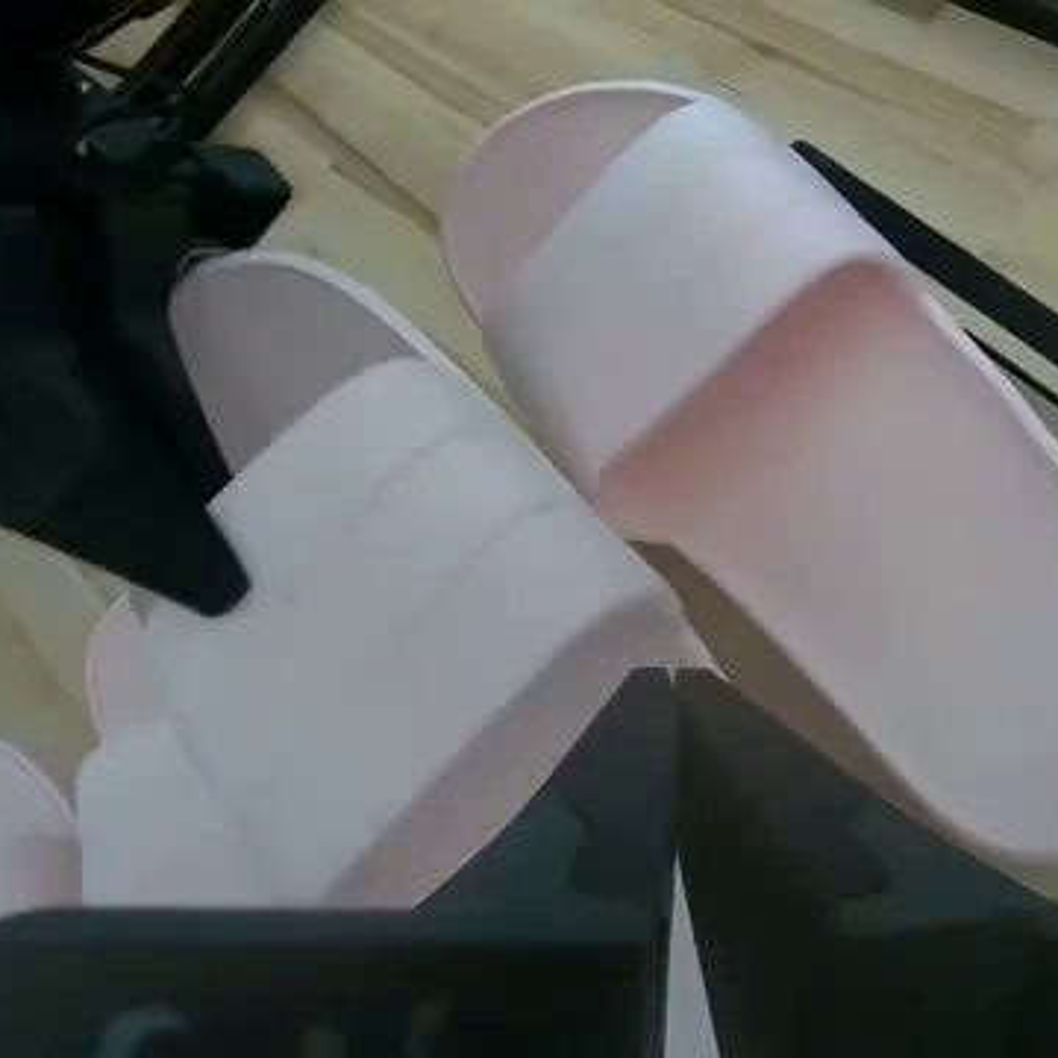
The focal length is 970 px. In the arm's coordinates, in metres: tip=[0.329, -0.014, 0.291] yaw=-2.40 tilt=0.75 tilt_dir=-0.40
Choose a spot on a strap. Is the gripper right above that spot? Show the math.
Strap: pixel (706, 230)
Spot straight below the gripper: (902, 797)
Error right in the image ≈ -0.018 m
Error up in the image ≈ 0.128 m
Image right, in the arm's axes = (cos(yaw), sin(yaw)) = (cos(-2.40), sin(-2.40)) = (-0.737, -0.675)
Image up, in the arm's axes = (-sin(yaw), cos(yaw)) = (0.675, -0.737)
Move = error right * image right + error up * image up = -0.018 * (-0.737, -0.675) + 0.128 * (0.675, -0.737) = (0.100, -0.082) m
Goal = tip + move = (0.329, -0.014) + (0.100, -0.082) = (0.429, -0.096) m
Length of the move = sqrt(0.100^2 + (-0.082)^2) = 0.129 m
Lined up (within 0.02 m)? 0.129 >= 0.02, so no
